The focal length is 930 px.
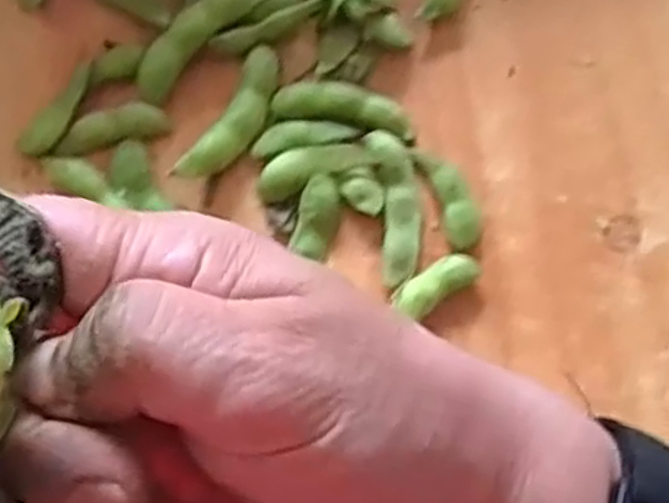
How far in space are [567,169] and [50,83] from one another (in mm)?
176

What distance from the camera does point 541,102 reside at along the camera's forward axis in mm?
321

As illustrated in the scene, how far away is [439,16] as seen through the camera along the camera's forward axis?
32.4 cm

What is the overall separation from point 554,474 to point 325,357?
0.062m

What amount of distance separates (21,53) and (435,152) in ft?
0.474

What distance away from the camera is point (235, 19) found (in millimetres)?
304

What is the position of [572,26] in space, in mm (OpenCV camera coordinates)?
(82, -78, 329)

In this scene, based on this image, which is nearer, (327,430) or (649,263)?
(327,430)

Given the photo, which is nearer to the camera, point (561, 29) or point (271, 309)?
point (271, 309)

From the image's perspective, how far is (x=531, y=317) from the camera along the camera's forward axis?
30.2cm

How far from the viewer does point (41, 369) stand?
7.08 inches

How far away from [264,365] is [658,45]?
220 millimetres

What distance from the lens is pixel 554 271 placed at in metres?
0.306

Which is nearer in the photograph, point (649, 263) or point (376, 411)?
point (376, 411)

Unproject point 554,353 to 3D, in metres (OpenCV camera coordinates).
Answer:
(0.068, 0.032, 0.300)

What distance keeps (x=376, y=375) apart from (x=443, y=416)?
19 millimetres

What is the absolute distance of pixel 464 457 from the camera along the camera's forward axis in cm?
19.8

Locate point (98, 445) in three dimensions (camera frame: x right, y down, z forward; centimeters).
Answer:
(-4.6, 3.8, 17.8)

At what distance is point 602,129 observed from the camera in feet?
1.052

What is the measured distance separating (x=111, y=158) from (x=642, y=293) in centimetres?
17.7

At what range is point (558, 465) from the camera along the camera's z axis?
0.685ft
